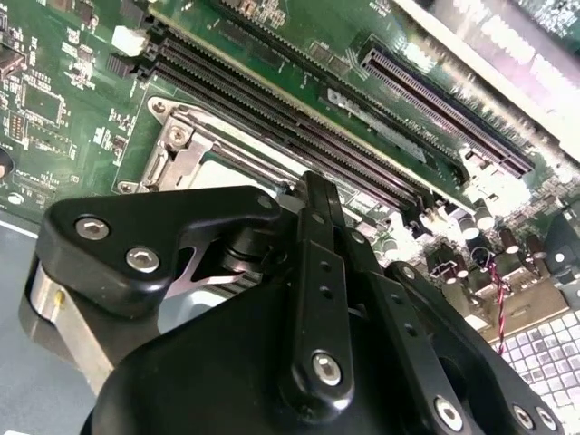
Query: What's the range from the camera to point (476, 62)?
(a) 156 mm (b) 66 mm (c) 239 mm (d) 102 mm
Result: b
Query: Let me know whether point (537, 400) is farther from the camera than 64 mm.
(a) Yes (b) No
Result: a
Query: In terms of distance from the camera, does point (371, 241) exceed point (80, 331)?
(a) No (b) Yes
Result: b
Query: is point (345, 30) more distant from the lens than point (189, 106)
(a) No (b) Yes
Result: a
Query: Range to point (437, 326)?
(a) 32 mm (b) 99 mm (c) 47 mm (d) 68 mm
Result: b
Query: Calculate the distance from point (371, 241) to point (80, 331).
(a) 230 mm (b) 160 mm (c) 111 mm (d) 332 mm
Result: b
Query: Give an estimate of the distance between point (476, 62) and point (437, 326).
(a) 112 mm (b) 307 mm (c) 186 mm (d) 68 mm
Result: d
